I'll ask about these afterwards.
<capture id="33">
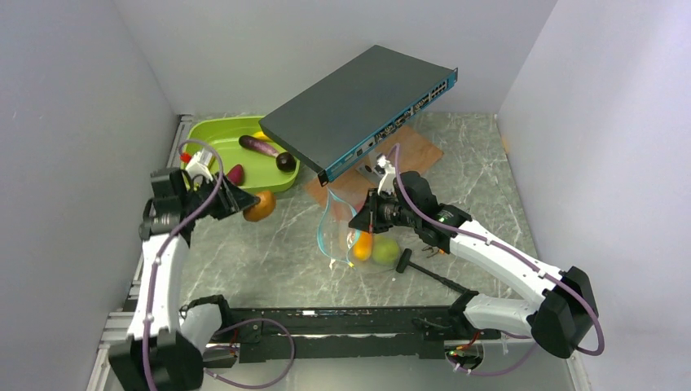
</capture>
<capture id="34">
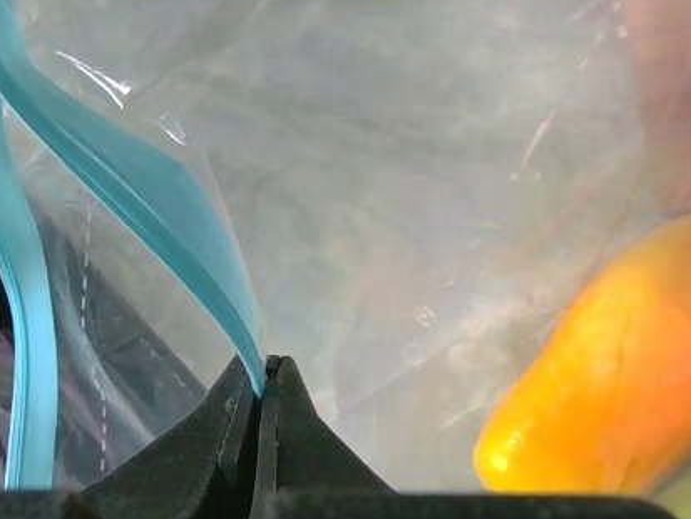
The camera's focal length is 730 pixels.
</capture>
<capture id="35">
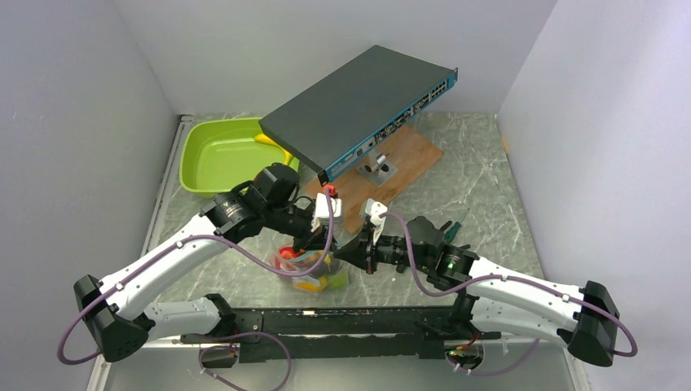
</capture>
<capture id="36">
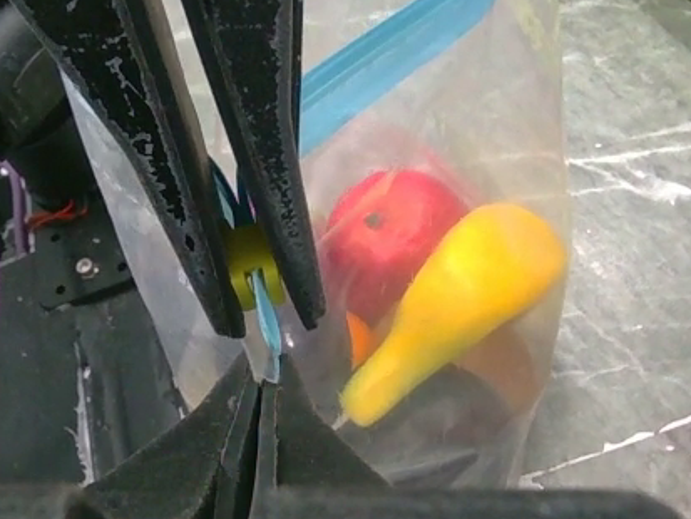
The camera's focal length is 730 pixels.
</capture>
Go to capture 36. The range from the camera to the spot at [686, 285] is 14 inches.
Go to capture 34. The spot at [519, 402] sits 10 inches from the camera.
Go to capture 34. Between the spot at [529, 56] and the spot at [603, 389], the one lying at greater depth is the spot at [529, 56].
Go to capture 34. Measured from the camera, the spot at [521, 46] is 12 inches away.
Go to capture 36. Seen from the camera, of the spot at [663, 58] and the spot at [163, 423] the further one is the spot at [663, 58].
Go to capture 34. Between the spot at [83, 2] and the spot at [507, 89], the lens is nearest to the spot at [507, 89].
